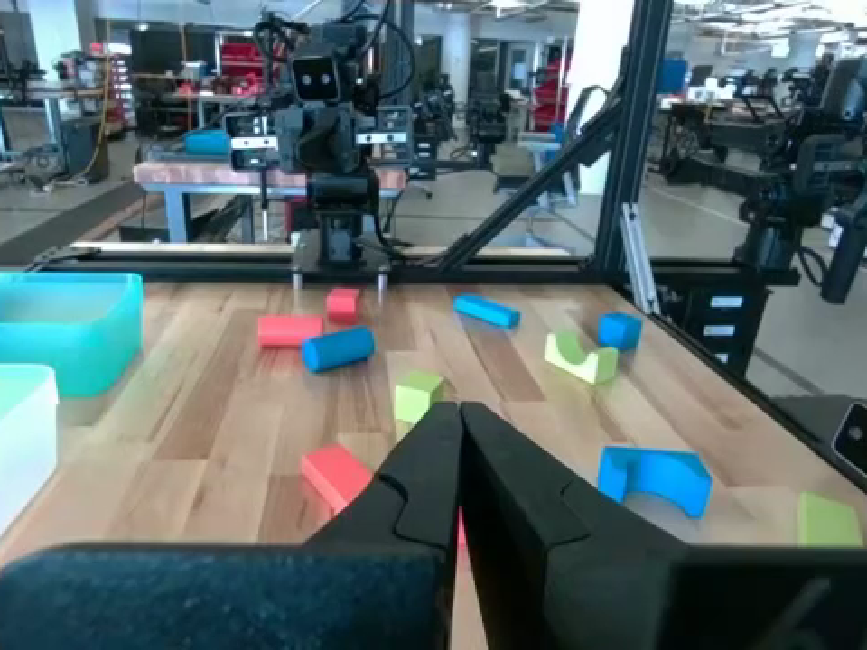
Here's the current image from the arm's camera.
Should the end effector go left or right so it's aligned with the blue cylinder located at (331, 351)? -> Left.
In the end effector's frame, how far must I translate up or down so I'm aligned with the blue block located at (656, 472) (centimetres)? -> 15.9 cm down.
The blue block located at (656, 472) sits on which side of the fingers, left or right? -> Right.
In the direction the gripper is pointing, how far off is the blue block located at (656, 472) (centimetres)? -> Approximately 22.7 cm.
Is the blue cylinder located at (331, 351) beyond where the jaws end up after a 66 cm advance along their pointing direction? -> No.
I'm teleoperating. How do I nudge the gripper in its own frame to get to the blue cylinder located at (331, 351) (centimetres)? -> 8.5 cm left, 13.8 cm down, 38.3 cm forward.
